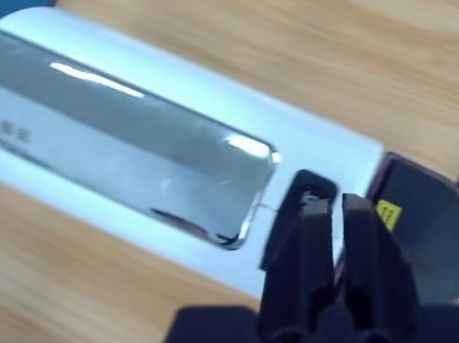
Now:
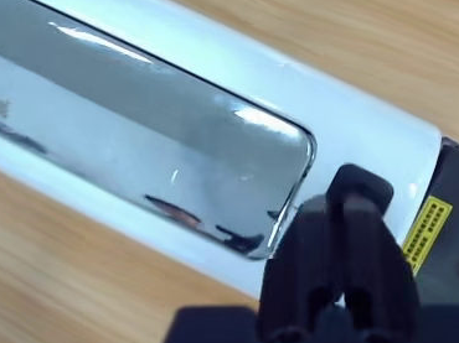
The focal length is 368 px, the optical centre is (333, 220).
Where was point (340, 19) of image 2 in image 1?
[312, 59]
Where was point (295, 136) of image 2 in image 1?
[261, 150]
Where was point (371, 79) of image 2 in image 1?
[342, 110]
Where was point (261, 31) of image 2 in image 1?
[243, 71]
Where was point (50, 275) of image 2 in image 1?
[47, 299]
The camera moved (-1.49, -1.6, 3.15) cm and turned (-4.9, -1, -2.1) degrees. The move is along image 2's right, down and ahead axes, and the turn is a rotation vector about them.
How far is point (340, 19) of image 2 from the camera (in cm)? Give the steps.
Same point in image 1: (312, 59)
Lens distortion: small
Without the rotation = (312, 59) rotated by (4.9, 1, 2.1) degrees = (324, 20)
Disparity in x = 324 - 340 = -16 px
Pixels from centre = 324 - 333 = -9 px
Depth = (focal length × move right - pixels from centre × move ahead) / disparity = (368 × (-1.49) - (-9) × 3.15) / (-16) = (-548.32 - (-28.35)) / (-16) = -519.97 / (-16) = 32.5 cm
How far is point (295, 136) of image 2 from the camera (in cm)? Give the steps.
Same point in image 1: (261, 150)
Lens distortion: small
Without the rotation = (261, 150) rotated by (4.9, 1, 2.1) degrees = (269, 115)
Disparity in x = 269 - 295 = -26 px
Pixels from centre = 269 - 333 = -64 px
Depth = (focal length × move right - pixels from centre × move ahead) / disparity = (368 × (-1.49) - (-64) × 3.15) / (-26) = (-548.32 - (-201.6)) / (-26) = -346.72 / (-26) = 13.3 cm
